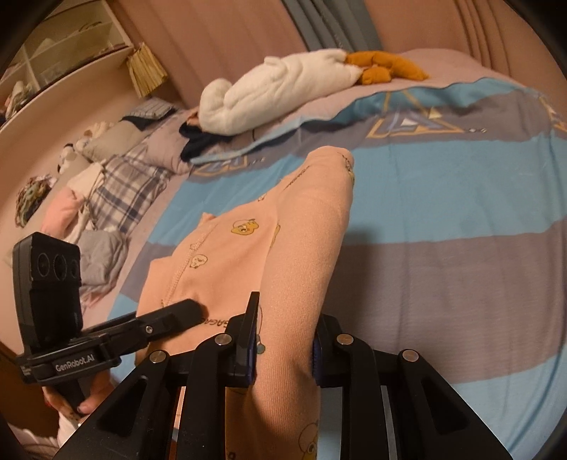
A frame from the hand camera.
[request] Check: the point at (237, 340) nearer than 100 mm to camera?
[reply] Yes
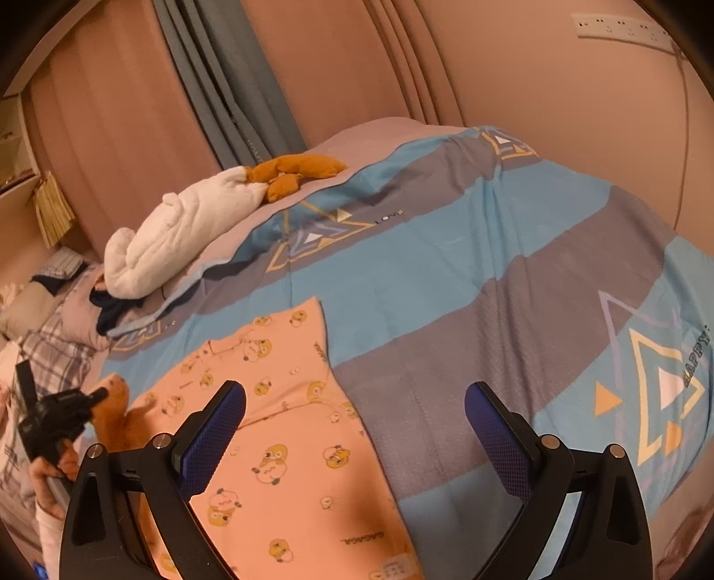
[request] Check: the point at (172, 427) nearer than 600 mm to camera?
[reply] Yes
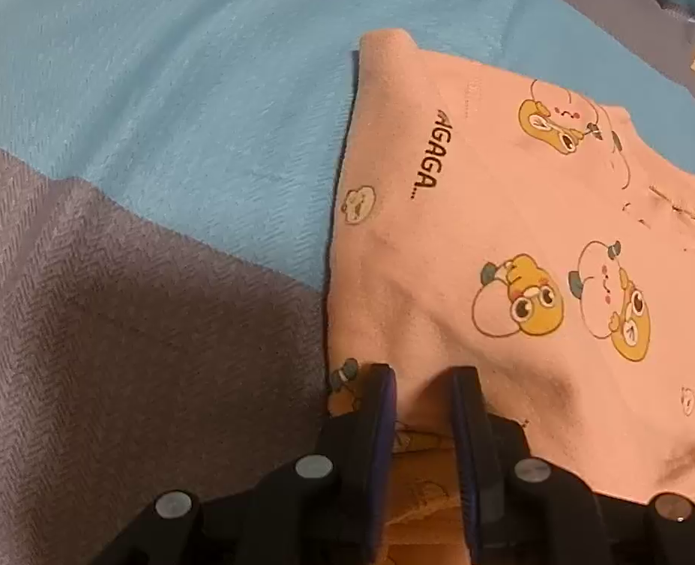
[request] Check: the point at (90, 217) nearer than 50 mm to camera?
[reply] No
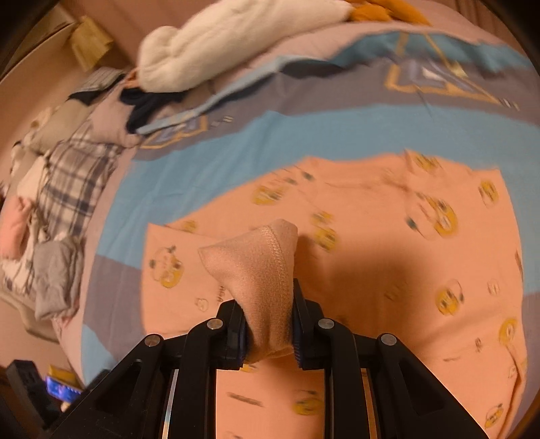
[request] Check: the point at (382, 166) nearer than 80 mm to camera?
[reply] No
